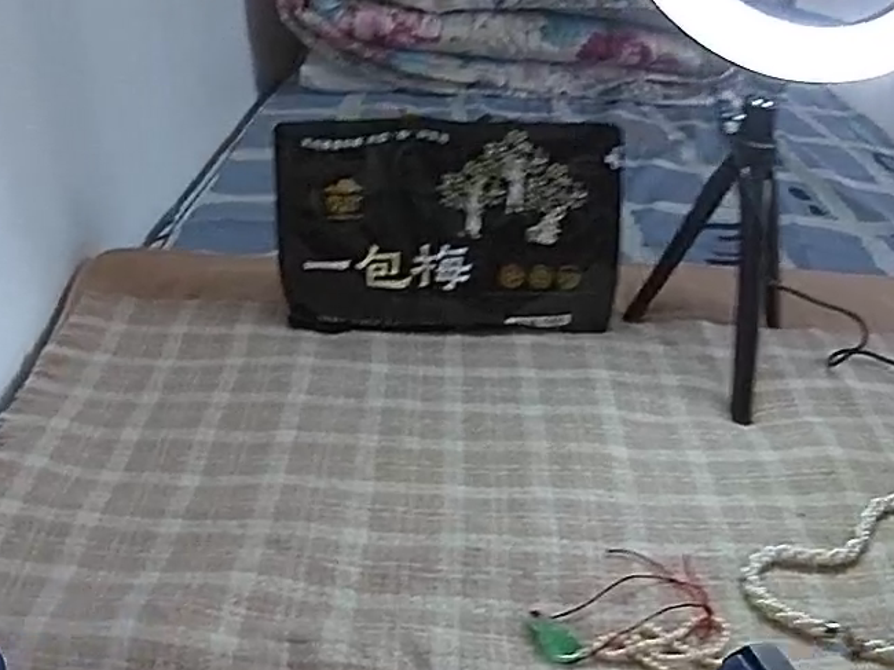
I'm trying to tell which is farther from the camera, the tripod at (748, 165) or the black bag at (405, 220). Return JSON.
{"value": "black bag"}
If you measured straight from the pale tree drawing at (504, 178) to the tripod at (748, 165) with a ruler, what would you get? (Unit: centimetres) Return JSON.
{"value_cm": 16.4}
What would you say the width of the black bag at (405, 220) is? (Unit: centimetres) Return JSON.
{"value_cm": 14.2}
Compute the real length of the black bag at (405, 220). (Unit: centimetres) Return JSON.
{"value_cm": 23.4}
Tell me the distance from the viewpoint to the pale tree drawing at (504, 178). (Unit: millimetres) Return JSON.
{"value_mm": 547}
